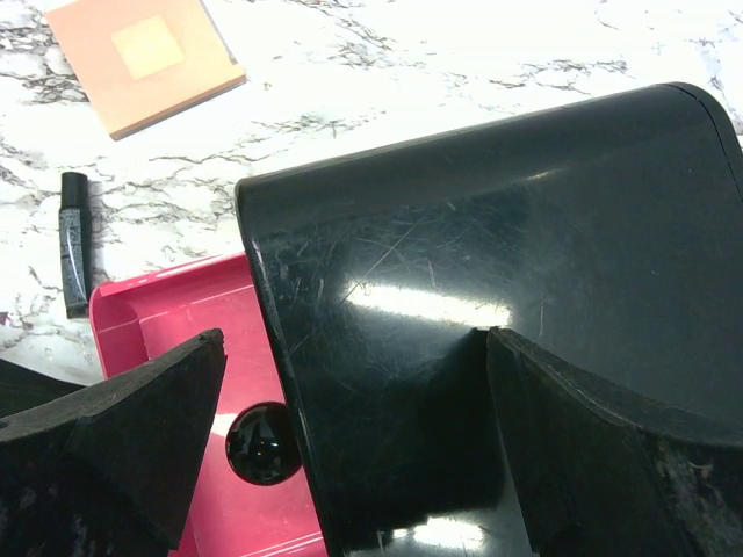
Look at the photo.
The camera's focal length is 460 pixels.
Where in the image do you see a black box, and how far from the camera (in centimetres)? Write can't see it for anything that's not in the picture. Answer: <499, 232>, 15 centimeters
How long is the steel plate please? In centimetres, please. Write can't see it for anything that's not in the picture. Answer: can't see it
is there a slim black tube here Answer: Yes.
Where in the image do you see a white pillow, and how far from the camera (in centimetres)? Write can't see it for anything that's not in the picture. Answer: can't see it
